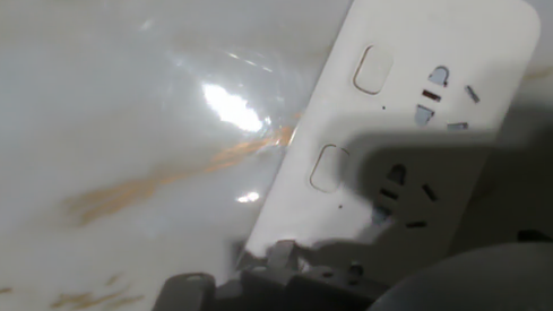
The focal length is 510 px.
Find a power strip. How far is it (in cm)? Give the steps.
Position in the image: (394, 137)
Endpoints: (313, 94), (481, 167)
Span in the image = sqrt((481 - 313)^2 + (167 - 94)^2) = 183 px
True span ≈ 7.1 cm
Distance = focal length * true span / span in the image = 510 * 7.1 / 183 = 19.8 cm
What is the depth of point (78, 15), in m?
0.220
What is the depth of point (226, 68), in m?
0.223
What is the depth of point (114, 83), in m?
0.220
